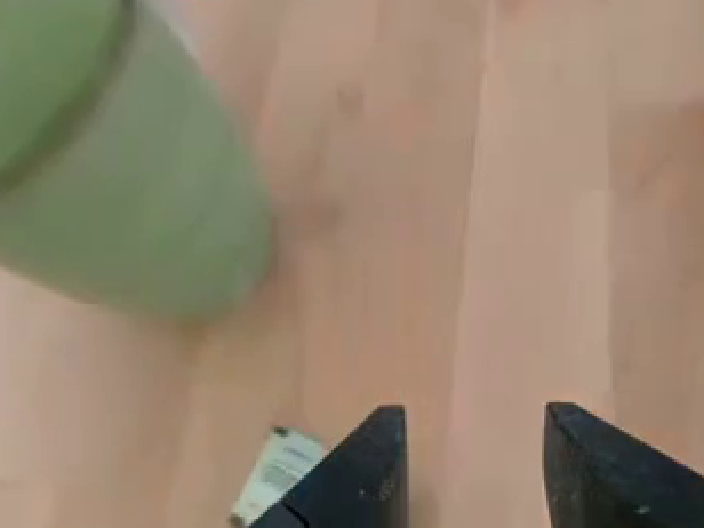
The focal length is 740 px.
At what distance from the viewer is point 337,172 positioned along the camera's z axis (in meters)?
0.280

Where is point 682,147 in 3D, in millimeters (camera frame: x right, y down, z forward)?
(103, -36, 226)

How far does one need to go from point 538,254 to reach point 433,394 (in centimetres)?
5.5

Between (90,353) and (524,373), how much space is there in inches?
6.59

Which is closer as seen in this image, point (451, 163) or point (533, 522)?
point (533, 522)

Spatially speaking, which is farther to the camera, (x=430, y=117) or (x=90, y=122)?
(x=430, y=117)

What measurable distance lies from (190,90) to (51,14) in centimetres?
5.5

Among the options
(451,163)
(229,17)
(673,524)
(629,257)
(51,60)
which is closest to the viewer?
(673,524)

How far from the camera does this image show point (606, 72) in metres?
0.251

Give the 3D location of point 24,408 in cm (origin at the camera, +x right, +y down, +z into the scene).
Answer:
(-12.4, 5.5, 28.8)

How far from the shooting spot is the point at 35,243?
0.647ft

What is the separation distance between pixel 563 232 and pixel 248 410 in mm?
117

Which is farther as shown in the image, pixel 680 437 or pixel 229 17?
pixel 229 17

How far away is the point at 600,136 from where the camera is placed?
0.789 feet

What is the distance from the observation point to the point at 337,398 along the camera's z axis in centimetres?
23.5

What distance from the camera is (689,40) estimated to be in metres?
0.243

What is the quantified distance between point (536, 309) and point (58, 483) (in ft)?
0.578

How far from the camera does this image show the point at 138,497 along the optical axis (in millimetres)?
247

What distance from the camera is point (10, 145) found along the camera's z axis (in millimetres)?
243

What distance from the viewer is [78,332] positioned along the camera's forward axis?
11.59 inches

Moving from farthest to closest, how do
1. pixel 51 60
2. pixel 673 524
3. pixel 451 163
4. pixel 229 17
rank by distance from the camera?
pixel 229 17, pixel 451 163, pixel 51 60, pixel 673 524

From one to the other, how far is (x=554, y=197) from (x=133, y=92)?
0.130 meters

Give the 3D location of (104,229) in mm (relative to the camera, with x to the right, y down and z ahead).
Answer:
(-65, -9, 201)
